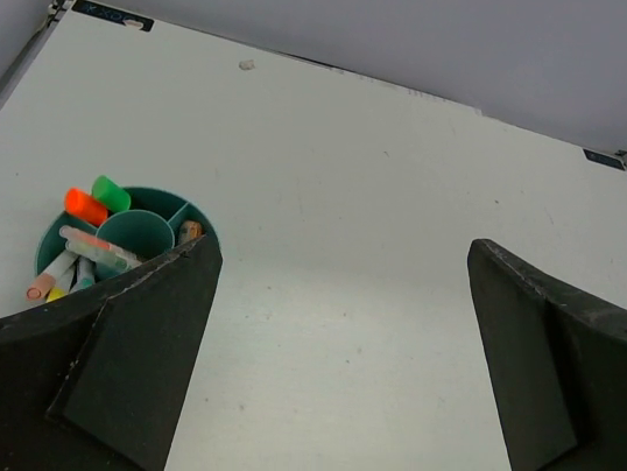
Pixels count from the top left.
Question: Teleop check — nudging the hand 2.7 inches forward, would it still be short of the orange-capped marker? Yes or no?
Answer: Yes.

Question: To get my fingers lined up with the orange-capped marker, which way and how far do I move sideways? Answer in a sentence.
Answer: The left-right offset of the orange-capped marker with respect to the end effector is 9.3 inches left.

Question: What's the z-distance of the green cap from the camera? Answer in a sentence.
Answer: The green cap appears at a camera distance of 15.8 inches.

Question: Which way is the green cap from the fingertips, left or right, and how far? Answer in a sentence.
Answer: In the left-right direction, the green cap is displaced from the claw by 8.6 inches left.

